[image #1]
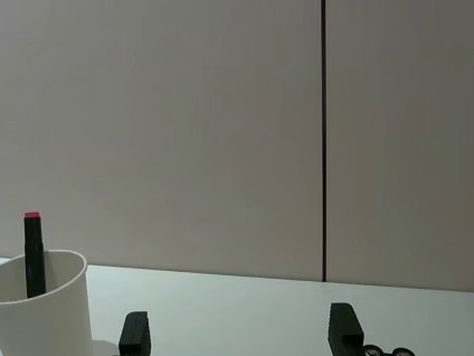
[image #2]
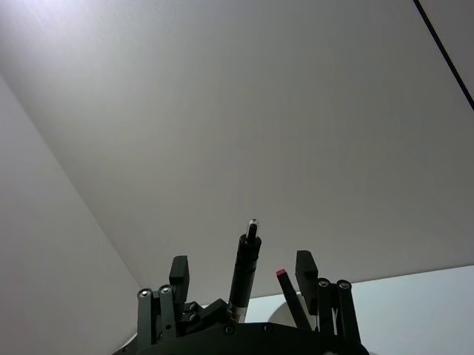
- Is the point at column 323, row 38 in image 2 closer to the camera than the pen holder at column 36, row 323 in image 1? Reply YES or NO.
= NO
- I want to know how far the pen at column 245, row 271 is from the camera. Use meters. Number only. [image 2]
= 0.158
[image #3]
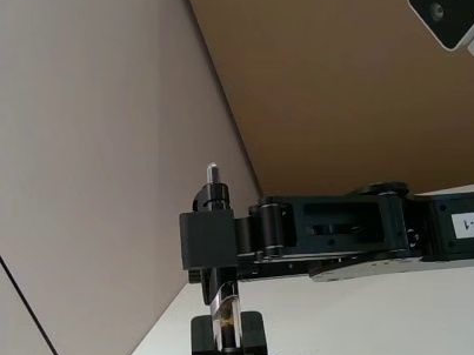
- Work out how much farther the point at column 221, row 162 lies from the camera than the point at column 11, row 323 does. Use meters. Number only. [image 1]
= 0.187
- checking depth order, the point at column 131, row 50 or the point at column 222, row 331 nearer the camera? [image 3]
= point at column 222, row 331
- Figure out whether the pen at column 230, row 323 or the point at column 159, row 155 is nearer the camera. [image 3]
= pen at column 230, row 323
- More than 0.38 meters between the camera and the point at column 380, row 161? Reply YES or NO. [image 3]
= YES
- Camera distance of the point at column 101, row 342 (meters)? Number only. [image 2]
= 0.791
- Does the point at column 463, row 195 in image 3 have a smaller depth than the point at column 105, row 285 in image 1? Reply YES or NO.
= YES
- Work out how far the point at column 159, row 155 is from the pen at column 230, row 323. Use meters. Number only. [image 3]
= 0.566
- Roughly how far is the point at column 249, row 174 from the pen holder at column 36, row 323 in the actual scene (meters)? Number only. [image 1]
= 0.267
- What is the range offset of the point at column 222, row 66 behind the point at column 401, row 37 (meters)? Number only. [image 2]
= 0.140
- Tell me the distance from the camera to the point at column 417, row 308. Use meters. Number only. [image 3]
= 0.484
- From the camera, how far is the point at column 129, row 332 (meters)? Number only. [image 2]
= 0.847
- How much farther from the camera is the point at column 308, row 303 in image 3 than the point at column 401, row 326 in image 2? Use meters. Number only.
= 0.182
